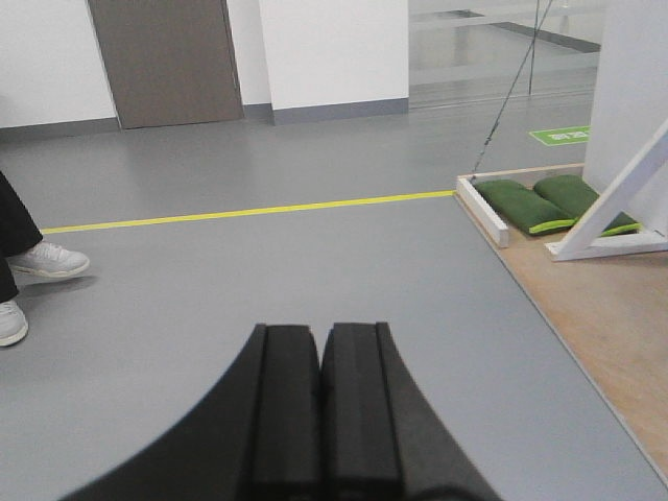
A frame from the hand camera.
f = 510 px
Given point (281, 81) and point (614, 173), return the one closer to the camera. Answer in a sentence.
Point (614, 173) is nearer.
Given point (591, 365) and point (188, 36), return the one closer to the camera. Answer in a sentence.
Point (591, 365) is nearer.
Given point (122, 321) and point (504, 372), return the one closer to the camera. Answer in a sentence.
Point (504, 372) is nearer.
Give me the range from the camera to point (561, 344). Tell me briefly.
Roughly 1.37 m.
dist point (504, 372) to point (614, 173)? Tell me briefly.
About 1.07 m apart.
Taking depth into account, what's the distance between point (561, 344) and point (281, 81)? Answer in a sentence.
My estimate is 2.56 m.
